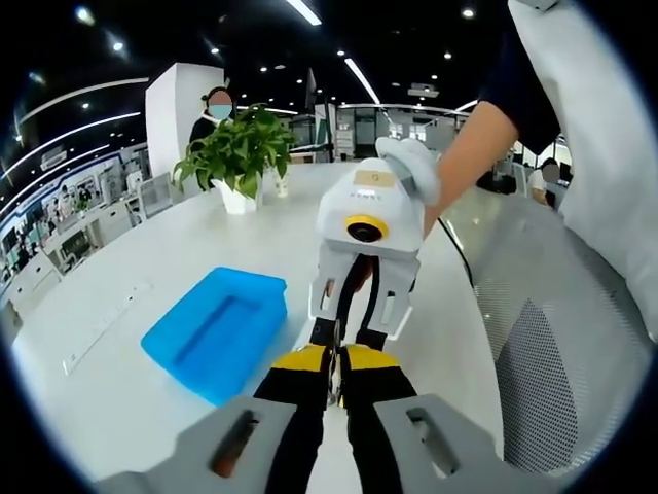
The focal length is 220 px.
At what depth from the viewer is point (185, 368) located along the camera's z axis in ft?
0.590

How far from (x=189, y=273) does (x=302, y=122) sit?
5.673 metres

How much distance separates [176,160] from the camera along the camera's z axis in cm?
229.2

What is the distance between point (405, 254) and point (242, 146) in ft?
1.671

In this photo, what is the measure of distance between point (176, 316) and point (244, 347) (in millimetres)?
110

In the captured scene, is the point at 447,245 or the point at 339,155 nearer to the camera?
the point at 447,245

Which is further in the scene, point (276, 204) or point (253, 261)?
point (276, 204)

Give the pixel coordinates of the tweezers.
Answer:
(334, 376)

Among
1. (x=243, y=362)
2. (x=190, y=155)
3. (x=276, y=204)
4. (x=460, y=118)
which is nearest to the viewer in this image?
(x=243, y=362)

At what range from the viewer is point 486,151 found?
193 millimetres

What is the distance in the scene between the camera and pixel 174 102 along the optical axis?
1.864 m

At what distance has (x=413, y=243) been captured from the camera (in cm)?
14.3

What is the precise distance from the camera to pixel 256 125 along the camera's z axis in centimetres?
54.3

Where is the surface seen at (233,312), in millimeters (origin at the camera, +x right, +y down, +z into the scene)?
(-139, 90, 273)

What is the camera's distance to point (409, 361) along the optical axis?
20.0 centimetres

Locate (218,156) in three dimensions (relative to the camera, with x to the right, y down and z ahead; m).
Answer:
(-0.316, -0.251, 0.502)

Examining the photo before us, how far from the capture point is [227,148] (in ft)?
1.581

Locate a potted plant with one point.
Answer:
[238, 154]

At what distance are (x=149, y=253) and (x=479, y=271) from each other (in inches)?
30.24
